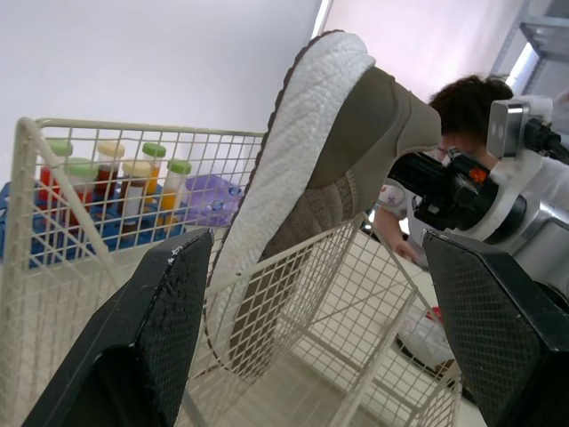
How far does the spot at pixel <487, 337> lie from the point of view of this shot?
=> I'd say 7.0 cm.
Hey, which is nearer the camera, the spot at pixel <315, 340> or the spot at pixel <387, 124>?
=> The spot at pixel <387, 124> is nearer the lens.
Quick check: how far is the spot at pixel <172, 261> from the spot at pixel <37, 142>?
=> Straight line: 13.3 cm.
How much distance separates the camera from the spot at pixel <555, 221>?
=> Roughly 25.0 cm.
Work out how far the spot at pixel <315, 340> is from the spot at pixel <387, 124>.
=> They're about 30.6 cm apart.
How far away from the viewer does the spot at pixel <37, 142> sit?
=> 15.8 cm from the camera.
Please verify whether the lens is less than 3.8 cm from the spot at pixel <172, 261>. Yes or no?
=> No.
